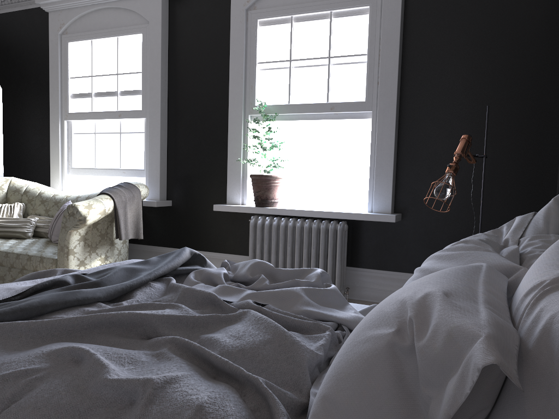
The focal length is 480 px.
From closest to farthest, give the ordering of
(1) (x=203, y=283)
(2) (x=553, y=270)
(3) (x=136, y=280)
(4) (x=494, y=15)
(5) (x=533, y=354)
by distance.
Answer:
1. (5) (x=533, y=354)
2. (2) (x=553, y=270)
3. (3) (x=136, y=280)
4. (1) (x=203, y=283)
5. (4) (x=494, y=15)

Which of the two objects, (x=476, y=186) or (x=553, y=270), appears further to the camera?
(x=476, y=186)

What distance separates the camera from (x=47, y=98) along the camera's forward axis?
6683 mm

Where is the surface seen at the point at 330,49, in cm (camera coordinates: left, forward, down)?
(-51, 488, -171)

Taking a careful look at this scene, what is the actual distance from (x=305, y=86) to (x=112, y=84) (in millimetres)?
2619

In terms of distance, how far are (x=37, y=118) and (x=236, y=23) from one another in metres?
3.39

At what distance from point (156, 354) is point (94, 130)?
5504mm

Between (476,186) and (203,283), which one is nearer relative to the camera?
(203,283)

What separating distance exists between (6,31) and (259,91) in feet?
14.0

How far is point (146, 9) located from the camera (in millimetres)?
5727

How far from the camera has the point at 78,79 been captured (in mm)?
6308

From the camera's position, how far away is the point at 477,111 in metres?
4.43

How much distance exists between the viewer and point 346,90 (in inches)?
191

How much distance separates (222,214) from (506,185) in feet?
9.83

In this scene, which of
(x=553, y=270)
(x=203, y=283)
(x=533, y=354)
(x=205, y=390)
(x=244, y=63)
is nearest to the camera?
(x=533, y=354)

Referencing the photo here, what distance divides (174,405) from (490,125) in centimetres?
411

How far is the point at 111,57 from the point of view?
6.06 meters

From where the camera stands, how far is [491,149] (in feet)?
14.4

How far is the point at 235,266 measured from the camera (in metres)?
2.54

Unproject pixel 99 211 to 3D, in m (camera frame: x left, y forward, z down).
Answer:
(1.64, 4.40, -0.07)

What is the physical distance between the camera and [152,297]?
219 cm

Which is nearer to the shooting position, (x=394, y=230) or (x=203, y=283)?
(x=203, y=283)

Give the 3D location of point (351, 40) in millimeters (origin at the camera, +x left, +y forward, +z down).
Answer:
(-715, 4785, -1771)
